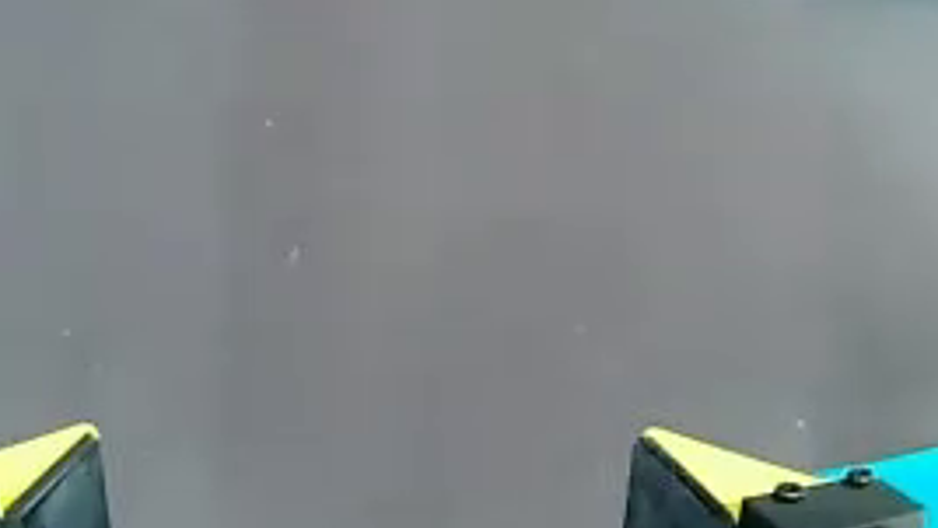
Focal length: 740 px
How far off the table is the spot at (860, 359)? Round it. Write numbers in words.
zero centimetres
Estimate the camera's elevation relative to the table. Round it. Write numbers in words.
thirty-seven centimetres
